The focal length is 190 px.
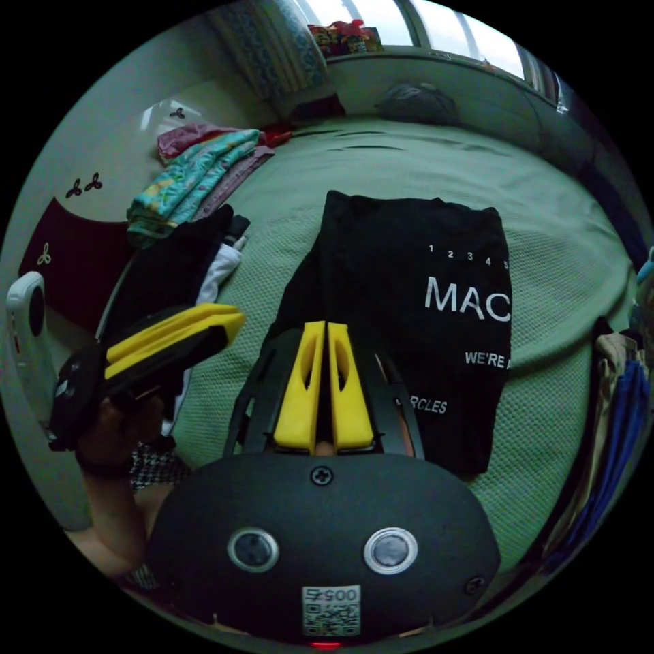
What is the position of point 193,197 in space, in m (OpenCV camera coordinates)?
(-0.388, -0.390, 0.386)

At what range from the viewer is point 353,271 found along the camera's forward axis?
0.688 feet

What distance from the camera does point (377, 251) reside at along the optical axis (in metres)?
0.213

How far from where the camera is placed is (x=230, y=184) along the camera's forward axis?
478 millimetres

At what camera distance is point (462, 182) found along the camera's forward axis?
10.35 inches

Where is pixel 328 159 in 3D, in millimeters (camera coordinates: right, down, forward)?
(-1, -487, 409)

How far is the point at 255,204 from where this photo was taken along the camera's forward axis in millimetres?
393

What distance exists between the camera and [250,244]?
0.305 metres

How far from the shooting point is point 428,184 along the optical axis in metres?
0.275

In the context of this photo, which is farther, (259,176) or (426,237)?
(259,176)

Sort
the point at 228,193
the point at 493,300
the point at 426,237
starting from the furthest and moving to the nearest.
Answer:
1. the point at 228,193
2. the point at 426,237
3. the point at 493,300

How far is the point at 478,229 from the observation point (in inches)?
7.41

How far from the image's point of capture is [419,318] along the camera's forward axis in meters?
0.182

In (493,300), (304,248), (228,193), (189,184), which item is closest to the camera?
(493,300)

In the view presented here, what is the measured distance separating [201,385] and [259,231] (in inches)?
11.32

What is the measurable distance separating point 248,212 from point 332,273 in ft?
1.115

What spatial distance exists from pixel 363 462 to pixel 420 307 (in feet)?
0.570

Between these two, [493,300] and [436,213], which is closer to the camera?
[493,300]

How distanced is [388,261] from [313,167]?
427 millimetres

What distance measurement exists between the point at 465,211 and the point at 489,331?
18.9 centimetres

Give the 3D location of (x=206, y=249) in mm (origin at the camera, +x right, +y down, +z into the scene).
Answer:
(-195, -133, 252)

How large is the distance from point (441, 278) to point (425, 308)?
0.043 metres
